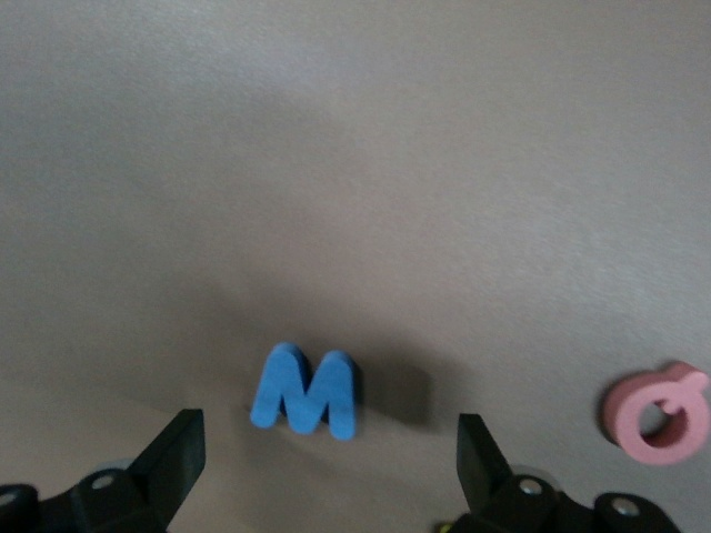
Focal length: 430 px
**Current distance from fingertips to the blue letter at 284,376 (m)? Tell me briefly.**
From the fingertips, the distance to the blue letter at 284,376 comes to 0.031 m.

